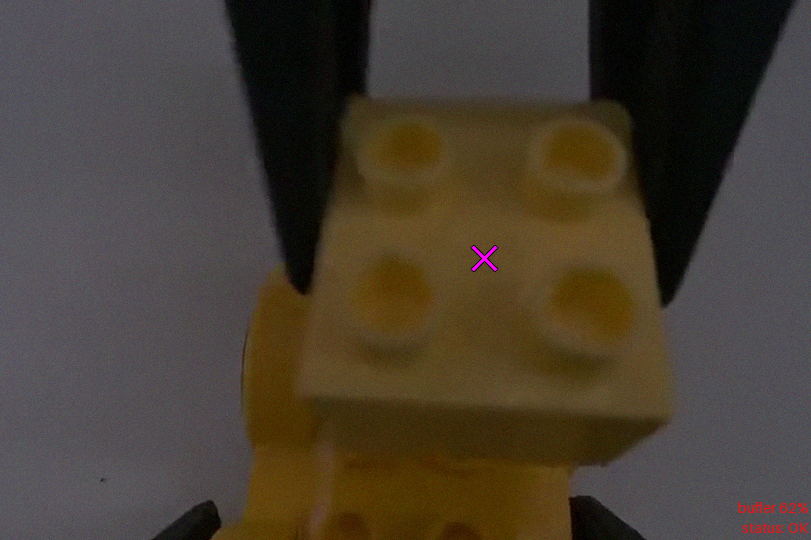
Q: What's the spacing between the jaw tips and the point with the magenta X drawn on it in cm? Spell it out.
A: six centimetres
